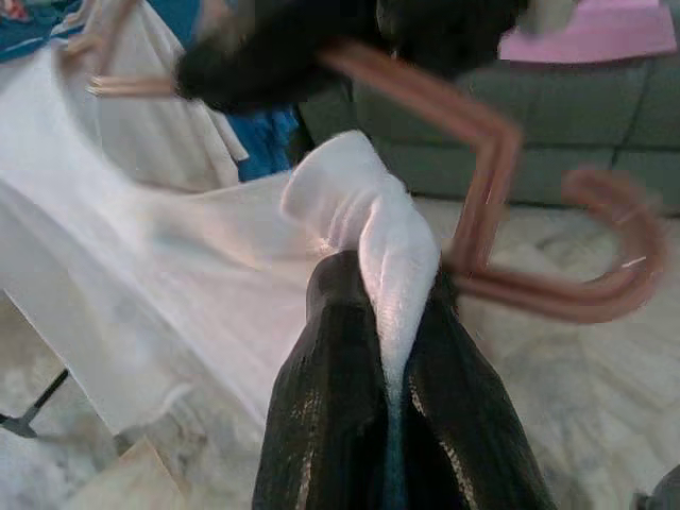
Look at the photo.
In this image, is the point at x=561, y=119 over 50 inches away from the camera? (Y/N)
N

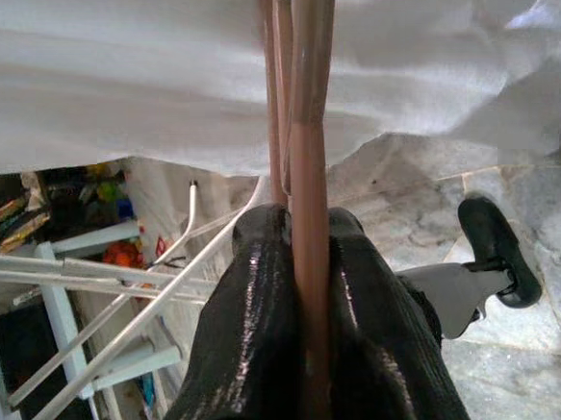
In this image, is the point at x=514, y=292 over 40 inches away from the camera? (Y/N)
N

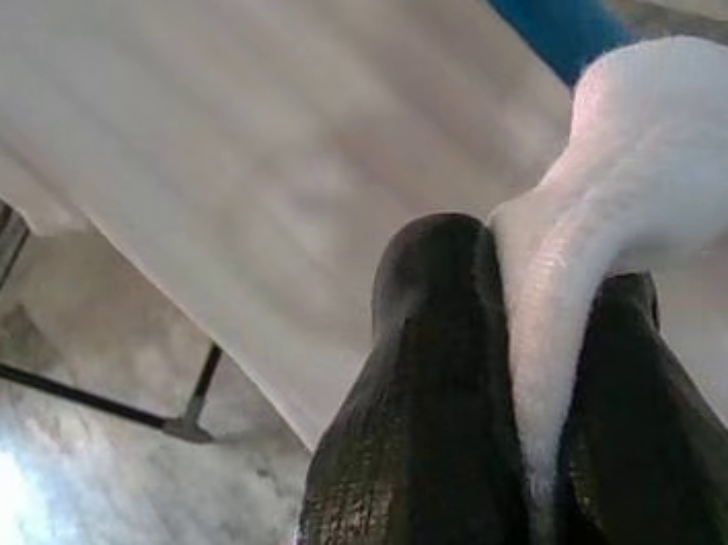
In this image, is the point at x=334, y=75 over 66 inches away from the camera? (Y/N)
N

